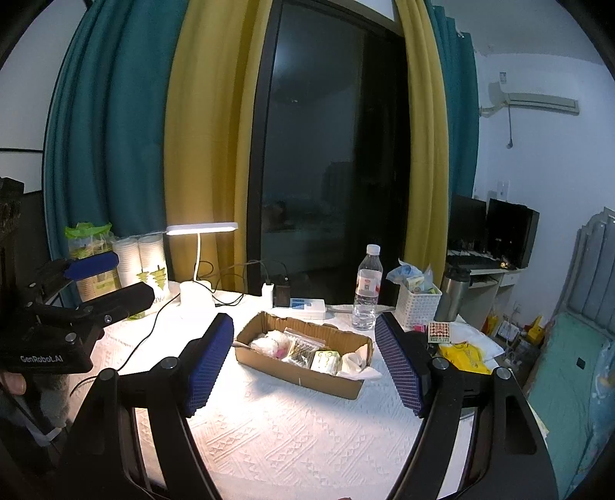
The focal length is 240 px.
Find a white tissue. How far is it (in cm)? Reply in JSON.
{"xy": [355, 361], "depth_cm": 37.8}
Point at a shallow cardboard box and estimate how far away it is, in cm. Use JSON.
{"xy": [300, 371], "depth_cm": 38.2}
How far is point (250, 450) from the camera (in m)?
0.259
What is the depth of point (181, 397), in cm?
6.4
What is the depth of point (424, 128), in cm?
89.7
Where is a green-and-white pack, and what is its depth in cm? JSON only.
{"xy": [326, 359], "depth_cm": 40.6}
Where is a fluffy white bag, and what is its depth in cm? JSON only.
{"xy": [269, 342], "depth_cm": 43.4}
